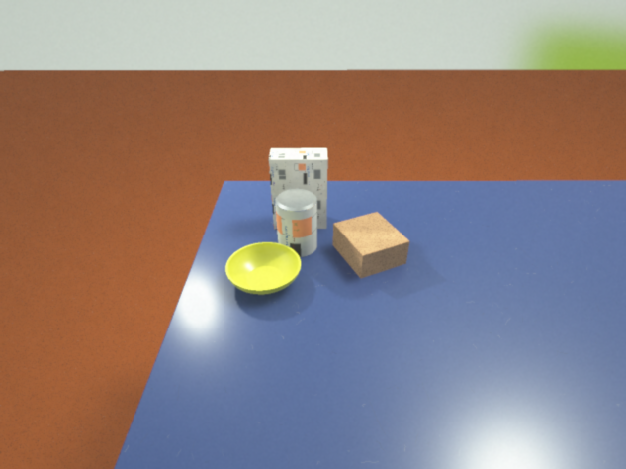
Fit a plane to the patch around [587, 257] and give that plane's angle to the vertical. Around 90 deg
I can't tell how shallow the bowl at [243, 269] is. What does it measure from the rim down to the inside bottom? Around 0.030 meters
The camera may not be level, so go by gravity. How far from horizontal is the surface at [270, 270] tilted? Around 2 deg
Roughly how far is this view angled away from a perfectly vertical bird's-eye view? Around 54 deg
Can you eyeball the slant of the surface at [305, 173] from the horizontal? Around 90 deg
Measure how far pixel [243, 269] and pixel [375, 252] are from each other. Around 0.232 meters
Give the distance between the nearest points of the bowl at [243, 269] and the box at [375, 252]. Around 0.088 meters
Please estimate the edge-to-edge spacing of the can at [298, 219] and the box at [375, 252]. Around 0.031 meters
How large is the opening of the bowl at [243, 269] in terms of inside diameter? Around 0.120 meters
